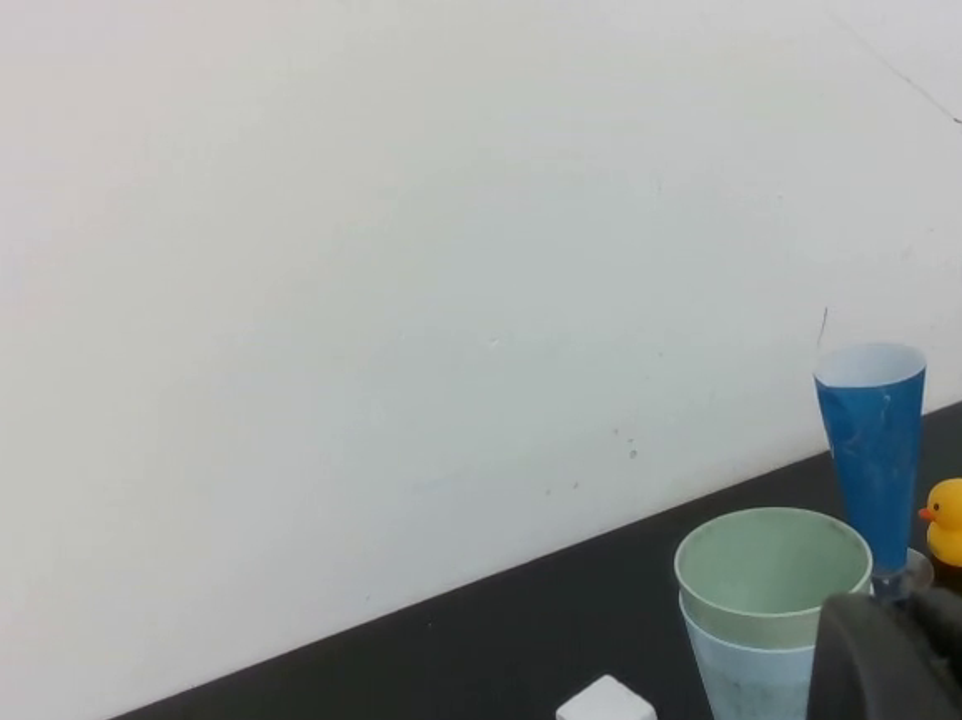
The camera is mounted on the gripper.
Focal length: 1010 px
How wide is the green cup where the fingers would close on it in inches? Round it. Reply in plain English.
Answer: The span of the green cup from edge to edge is 3 inches.
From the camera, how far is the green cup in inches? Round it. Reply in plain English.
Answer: The camera sees the green cup at a depth of 18 inches.
